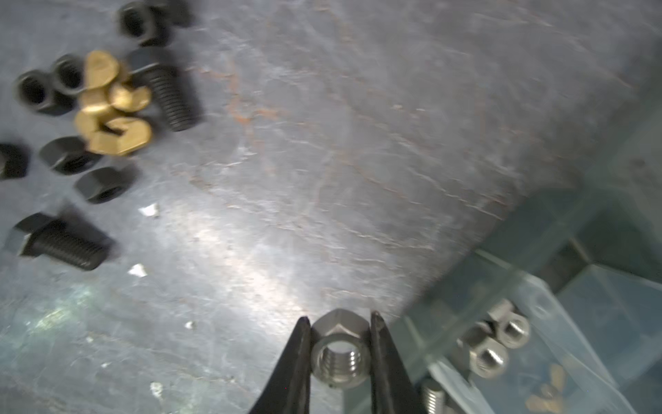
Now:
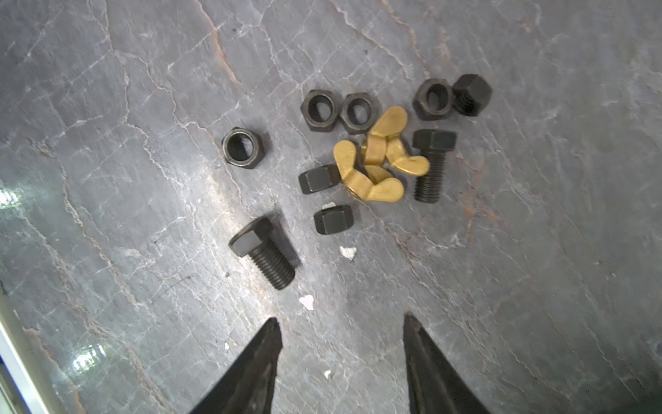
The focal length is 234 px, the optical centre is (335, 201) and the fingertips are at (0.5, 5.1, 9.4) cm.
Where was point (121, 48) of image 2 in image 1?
out of view
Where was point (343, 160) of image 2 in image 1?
[86, 128]
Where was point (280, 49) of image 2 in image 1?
out of view
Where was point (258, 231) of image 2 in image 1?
[21, 226]
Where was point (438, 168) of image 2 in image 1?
[158, 91]
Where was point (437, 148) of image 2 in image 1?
[137, 71]
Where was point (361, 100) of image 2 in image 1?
[69, 63]
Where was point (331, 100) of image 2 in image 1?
[39, 77]
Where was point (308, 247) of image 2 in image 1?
[111, 222]
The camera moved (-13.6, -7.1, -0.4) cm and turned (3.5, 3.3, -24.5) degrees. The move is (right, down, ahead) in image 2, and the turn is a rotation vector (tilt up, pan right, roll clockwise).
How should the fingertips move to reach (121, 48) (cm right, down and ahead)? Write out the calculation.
Match in image 1: out of view, so can't triangulate
Depth by eye ~ 13.8 cm
Right of the camera ~ -12.7 cm
Down from the camera ~ -8.4 cm
From the fingertips = (right, down, depth) - fingertips = (-12.7, -8.4, 13.8) - (0.5, 5.1, 9.4) = (-13.2, -13.5, 4.4) cm
Would closing now pinch that exact spot? no
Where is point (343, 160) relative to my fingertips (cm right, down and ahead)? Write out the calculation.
Match in image 1: (86, 128)
Lens distortion: small
With the camera's turn undone = (86, 128) rotated by (-3.5, -3.3, 24.5) degrees = (117, 38)
Shift in x = 117 - 343 = -226 px
Pixels from centre = 117 - 335 = -218 px
Depth = (focal length * move right - pixels from centre * move ahead) / shift = (234 * (-13.6) - (-218) * (-0.4)) / (-226) = (-3182.4 - 87.2) / (-226) = -3269.6 / (-226) = 14.5 cm
Right of the camera = (x - centre x) * depth / focal length = (343 - 335) * 14.5 / 234 = 0.5 cm
Down from the camera = (y - centre y) * depth / focal length = (160 - 201) * 14.5 / 234 = -2.5 cm
From the fingertips = (right, down, depth) - fingertips = (0.5, -2.5, 14.5) - (0.5, 5.1, 9.4) = (0.0, -7.6, 5.1) cm
Would closing now pinch that exact spot? no
